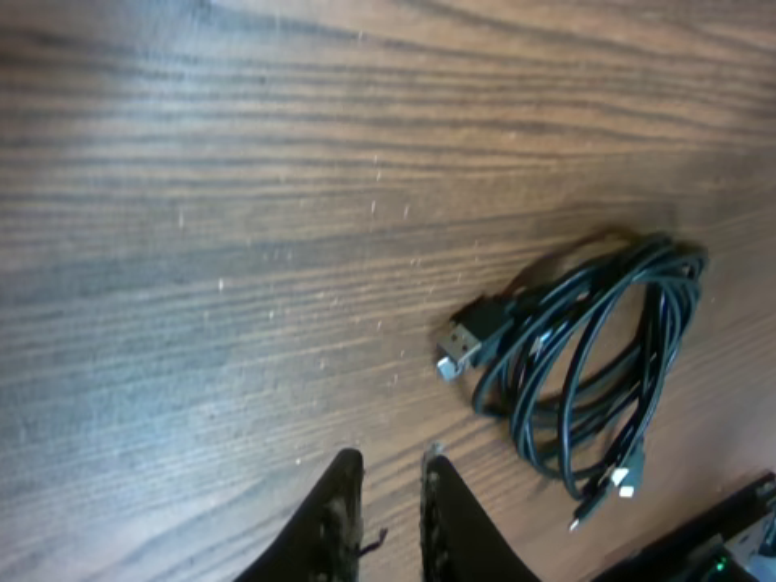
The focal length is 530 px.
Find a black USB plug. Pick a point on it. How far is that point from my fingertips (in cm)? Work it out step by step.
Where the fingertips would meet: at (393, 478), depth ≈ 9.5 cm
Black USB plug: at (482, 322), depth ≈ 20.5 cm
Ahead = object depth - fingertip depth = 20.5 - 9.5 = 11.0 cm
Right of the fingertips ≈ 3.3 cm
Down from the fingertips ≈ -2.2 cm
Total distance = √(ahead² + right² + down²) = √(11.0² + 3.3² + (-2.2)²) = 11.7 cm
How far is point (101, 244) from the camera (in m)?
0.135
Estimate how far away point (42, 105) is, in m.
0.118
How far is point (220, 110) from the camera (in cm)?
13.7
